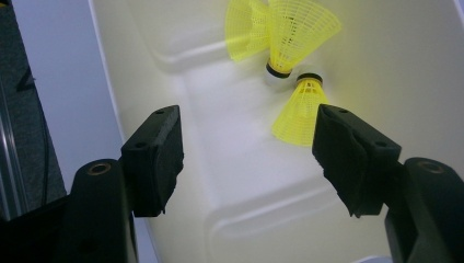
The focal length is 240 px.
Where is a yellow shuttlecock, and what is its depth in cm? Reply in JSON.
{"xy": [293, 126], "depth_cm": 23.5}
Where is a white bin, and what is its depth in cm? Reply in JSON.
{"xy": [256, 210], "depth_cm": 24.9}
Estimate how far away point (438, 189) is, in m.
0.061
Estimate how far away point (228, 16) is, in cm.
25.9
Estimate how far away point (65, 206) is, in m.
0.067
